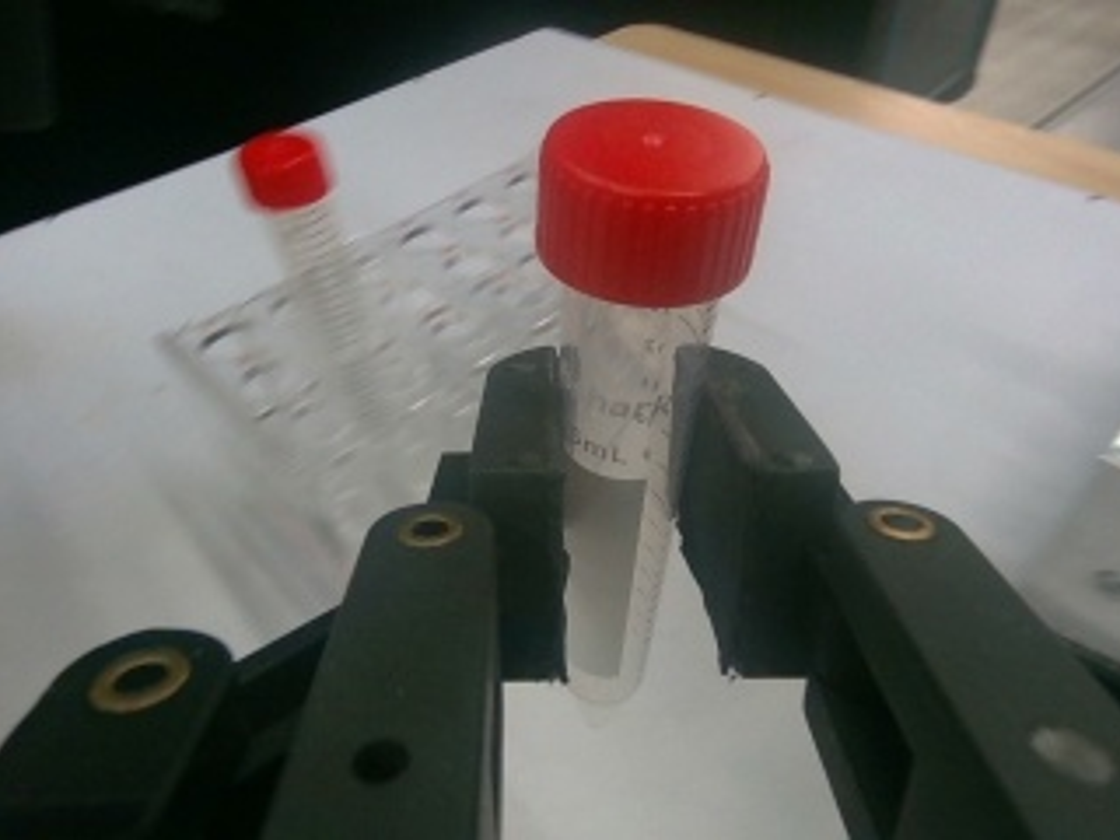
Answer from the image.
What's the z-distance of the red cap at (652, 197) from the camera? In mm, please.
Roughly 58 millimeters.
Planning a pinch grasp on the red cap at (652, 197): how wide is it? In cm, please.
Roughly 1.8 centimeters.
